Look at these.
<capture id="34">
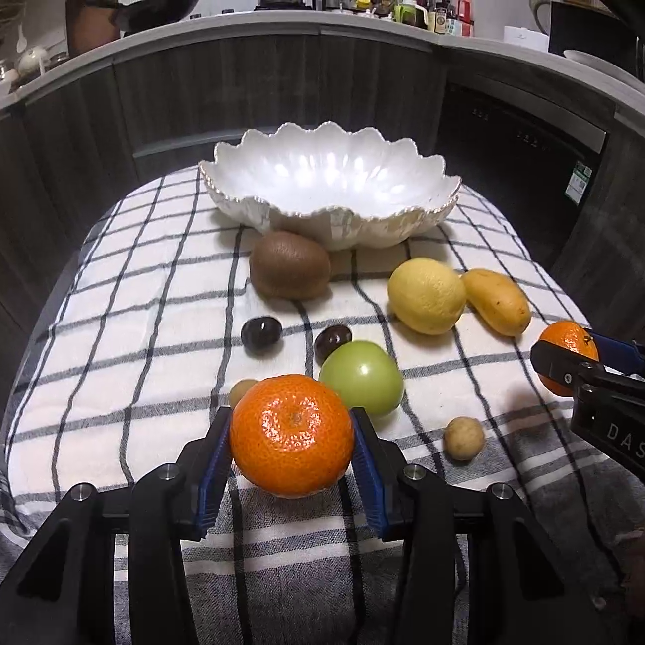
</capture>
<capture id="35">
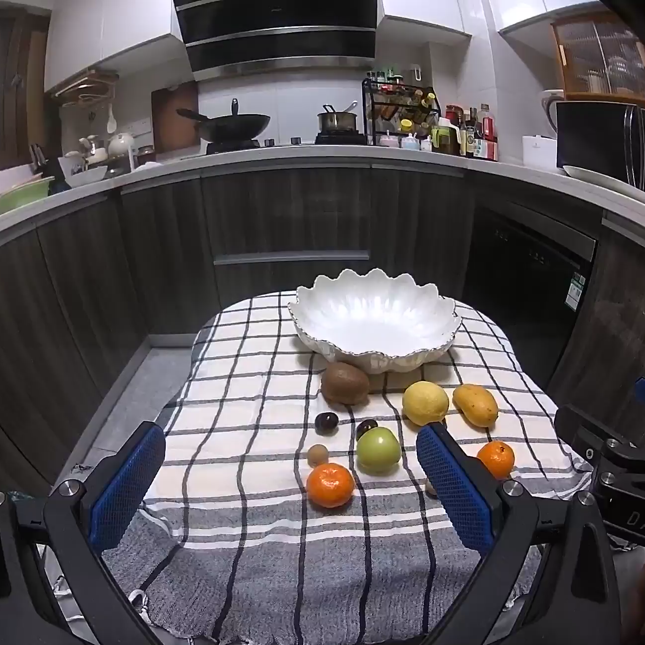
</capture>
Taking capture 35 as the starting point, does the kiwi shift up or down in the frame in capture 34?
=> Up
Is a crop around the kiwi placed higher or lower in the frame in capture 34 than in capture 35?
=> Higher
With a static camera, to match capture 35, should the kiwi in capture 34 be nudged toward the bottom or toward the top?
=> Toward the bottom
